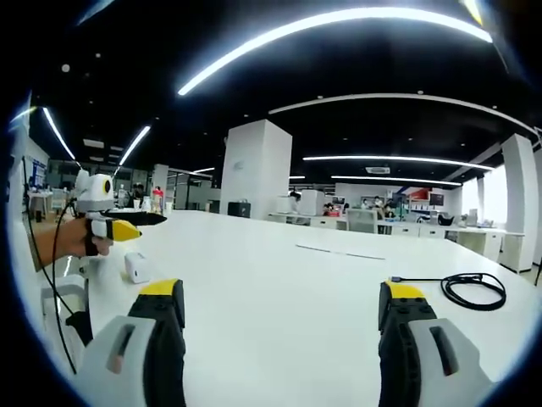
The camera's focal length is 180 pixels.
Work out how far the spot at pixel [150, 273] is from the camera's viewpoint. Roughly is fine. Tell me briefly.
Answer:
About 23 centimetres.
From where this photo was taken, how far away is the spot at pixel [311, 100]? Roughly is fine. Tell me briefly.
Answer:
Estimated at 272 centimetres.
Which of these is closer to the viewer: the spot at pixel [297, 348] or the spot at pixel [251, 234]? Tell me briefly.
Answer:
It looks like the spot at pixel [297, 348] is nearer.
